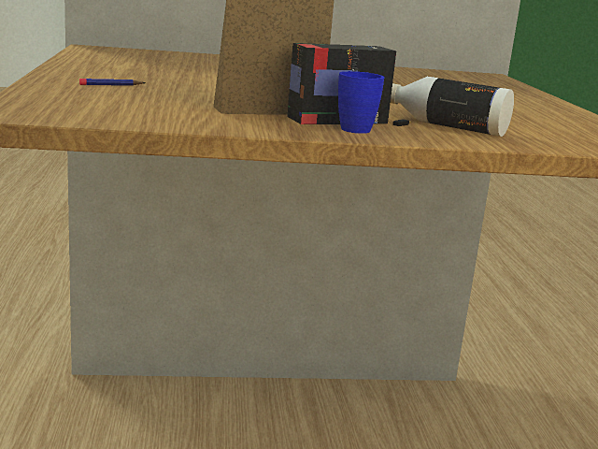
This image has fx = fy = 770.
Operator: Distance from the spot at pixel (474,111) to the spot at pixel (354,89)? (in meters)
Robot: approximately 0.190 metres
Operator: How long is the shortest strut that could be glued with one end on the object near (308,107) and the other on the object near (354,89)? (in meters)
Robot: approximately 0.005 metres
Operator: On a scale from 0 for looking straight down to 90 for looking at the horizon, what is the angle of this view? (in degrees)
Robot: approximately 71°
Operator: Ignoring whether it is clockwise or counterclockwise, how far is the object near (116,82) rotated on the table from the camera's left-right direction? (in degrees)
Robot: approximately 21°
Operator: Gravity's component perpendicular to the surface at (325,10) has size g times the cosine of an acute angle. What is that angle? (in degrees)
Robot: approximately 90°
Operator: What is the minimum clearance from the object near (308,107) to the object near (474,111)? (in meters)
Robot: approximately 0.024 metres
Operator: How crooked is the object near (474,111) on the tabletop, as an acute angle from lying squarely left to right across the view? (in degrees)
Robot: approximately 31°
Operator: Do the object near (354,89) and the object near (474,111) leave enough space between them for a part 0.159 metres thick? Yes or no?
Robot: no
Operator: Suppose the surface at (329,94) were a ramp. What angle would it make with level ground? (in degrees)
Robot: approximately 90°
